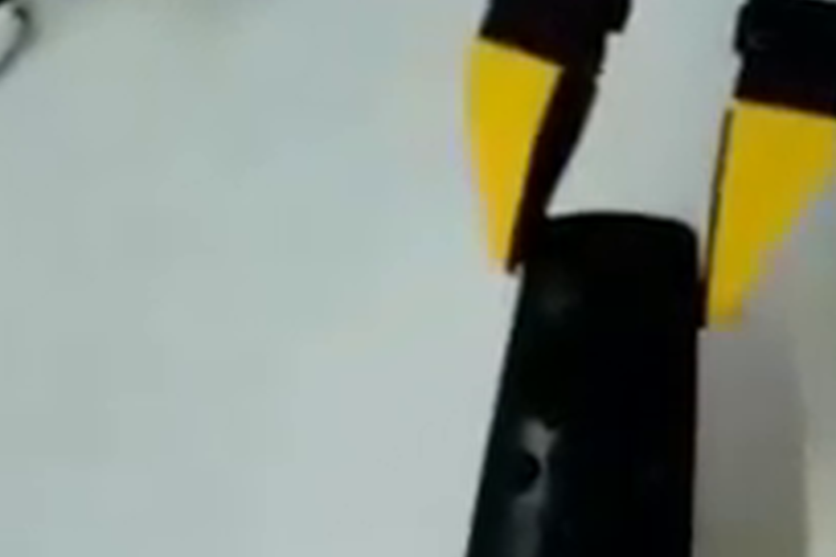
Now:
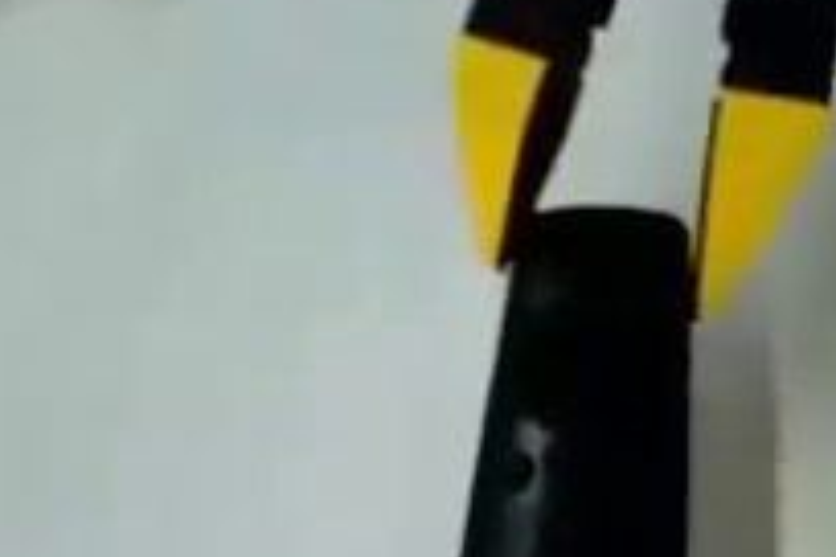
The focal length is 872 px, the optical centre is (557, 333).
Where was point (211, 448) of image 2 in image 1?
[341, 499]
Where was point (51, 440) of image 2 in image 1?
[160, 490]
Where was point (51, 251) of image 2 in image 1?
[139, 290]
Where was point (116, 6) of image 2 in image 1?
[179, 32]
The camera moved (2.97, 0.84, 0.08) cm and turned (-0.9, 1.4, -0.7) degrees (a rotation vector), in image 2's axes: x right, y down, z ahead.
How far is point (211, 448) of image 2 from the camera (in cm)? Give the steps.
Same point in image 1: (341, 499)
Lens distortion: too large to triangulate
Depth by eye: about 21.5 cm
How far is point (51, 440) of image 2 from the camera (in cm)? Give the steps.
Same point in image 1: (160, 490)
Lens distortion: too large to triangulate
Depth by eye: about 22.2 cm
